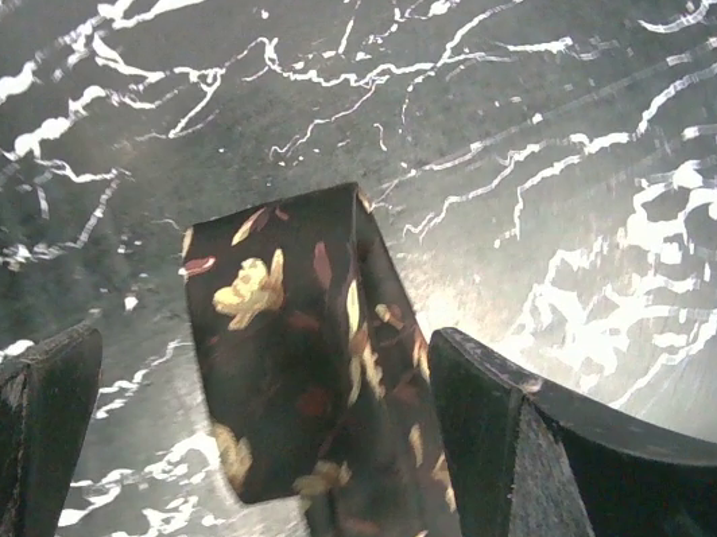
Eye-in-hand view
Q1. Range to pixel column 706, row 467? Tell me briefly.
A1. Estimated at 5.5 cm.

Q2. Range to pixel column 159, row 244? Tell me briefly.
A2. Estimated at 26.3 cm.

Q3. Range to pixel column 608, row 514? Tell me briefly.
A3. Estimated at 7.1 cm.

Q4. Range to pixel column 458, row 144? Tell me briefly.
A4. Estimated at 26.7 cm.

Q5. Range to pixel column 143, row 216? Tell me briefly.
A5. Estimated at 26.6 cm.

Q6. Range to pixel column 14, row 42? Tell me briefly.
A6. Estimated at 28.1 cm.

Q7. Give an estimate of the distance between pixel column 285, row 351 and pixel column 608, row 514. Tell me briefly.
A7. I get 13.0 cm.

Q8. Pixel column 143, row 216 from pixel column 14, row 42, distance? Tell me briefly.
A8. It's about 12.0 cm.

